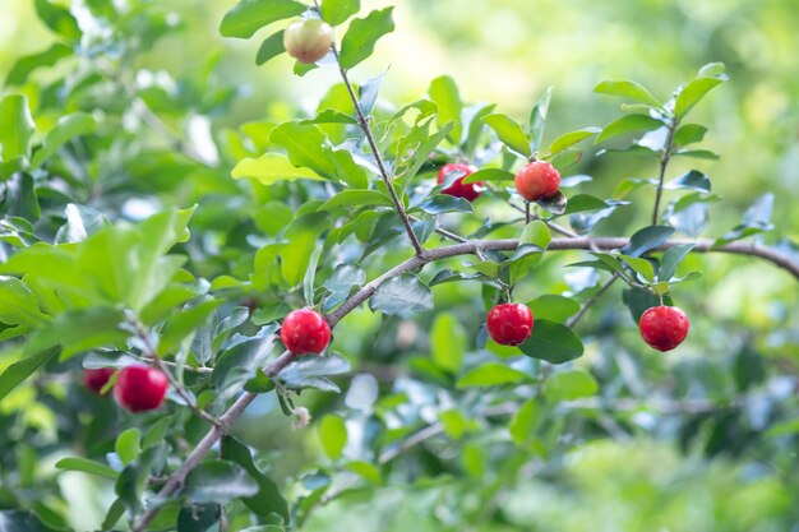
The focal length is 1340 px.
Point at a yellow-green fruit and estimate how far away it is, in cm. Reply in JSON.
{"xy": [308, 40], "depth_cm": 50.7}
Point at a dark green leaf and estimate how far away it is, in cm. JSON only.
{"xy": [264, 482], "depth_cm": 53.8}
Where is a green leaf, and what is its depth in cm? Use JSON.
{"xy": [272, 170], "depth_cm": 57.6}
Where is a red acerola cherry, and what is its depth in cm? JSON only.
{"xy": [141, 388], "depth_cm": 47.6}
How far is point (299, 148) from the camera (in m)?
0.55
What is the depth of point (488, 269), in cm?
51.8
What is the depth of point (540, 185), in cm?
53.3
